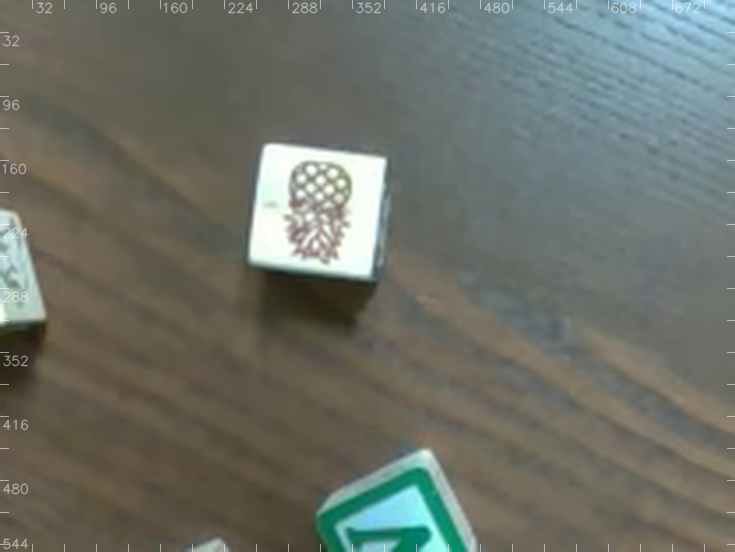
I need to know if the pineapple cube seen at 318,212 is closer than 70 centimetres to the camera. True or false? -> True.
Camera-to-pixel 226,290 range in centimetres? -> 31.0
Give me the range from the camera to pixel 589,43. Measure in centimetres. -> 30.2
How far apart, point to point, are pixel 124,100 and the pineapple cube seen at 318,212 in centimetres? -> 7.2
